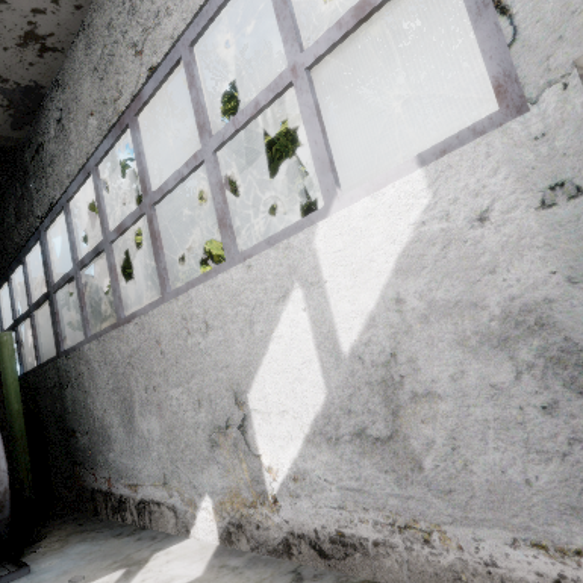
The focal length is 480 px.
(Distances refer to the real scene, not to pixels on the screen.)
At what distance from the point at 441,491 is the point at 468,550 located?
348 millimetres

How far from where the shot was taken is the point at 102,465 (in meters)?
6.99

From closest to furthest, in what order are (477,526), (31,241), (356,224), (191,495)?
(477,526)
(356,224)
(191,495)
(31,241)

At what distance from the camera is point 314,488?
3.89m

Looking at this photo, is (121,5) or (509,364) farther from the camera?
(121,5)

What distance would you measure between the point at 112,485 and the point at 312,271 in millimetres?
5013

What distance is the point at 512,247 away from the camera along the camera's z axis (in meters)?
2.74

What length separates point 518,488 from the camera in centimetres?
279

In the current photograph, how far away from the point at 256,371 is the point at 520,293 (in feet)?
7.60

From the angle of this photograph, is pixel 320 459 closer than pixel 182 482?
Yes

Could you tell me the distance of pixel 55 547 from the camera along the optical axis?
19.6 ft

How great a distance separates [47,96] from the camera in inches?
305

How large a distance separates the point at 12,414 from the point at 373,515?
18.0 feet

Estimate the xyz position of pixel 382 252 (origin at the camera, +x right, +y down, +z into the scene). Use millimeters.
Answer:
(587, -261, 3316)

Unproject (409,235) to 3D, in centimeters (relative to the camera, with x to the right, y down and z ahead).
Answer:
(73, -35, 317)

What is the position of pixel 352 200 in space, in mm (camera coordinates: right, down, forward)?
(412, -645, 3518)

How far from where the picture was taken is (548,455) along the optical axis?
2.68 m

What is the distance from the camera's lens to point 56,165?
7.63 meters

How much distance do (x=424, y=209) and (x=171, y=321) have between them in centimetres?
321

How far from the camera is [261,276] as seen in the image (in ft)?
13.8

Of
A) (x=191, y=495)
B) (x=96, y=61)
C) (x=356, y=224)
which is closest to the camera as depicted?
(x=356, y=224)

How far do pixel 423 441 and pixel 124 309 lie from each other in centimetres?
452

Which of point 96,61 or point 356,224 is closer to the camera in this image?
point 356,224
